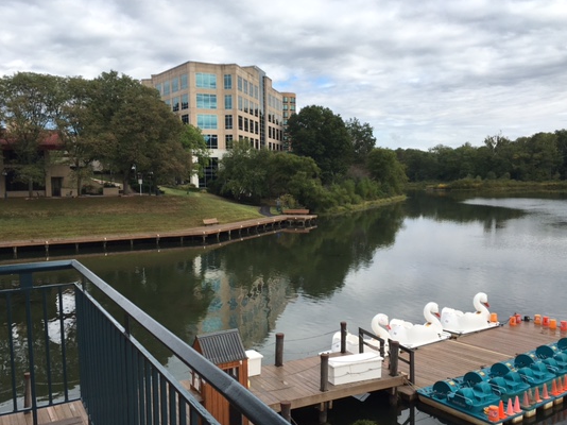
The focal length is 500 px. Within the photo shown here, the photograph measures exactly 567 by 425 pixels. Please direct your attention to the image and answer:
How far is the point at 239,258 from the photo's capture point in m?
30.1

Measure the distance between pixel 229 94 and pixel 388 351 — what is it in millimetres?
54332

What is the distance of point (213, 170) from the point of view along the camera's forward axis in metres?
62.3

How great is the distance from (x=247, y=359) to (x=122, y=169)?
32.3m

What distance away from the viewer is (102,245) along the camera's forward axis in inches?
1272

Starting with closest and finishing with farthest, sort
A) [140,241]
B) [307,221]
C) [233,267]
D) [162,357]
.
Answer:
[162,357] < [233,267] < [140,241] < [307,221]

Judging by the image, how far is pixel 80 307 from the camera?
353 cm

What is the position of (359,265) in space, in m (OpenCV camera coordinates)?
(4.22, 2.93, 27.85)

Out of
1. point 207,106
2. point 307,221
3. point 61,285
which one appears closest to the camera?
point 61,285

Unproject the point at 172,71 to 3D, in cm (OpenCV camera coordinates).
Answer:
(-1417, -1794, 6385)

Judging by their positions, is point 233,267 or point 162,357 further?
point 233,267

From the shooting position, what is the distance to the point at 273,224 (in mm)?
45947

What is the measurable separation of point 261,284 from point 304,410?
12.8 metres

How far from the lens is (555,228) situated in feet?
131

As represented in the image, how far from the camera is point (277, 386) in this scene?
1067 centimetres

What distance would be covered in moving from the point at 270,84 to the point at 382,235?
4612 centimetres

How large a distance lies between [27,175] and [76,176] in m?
3.43

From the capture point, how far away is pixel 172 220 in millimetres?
38772

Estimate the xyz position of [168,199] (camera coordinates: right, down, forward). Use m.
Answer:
(-9.88, -1.13, 42.54)

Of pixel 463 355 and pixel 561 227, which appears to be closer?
pixel 463 355

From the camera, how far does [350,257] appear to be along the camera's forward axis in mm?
30276

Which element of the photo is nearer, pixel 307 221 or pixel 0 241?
pixel 0 241

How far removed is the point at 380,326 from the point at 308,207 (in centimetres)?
4115
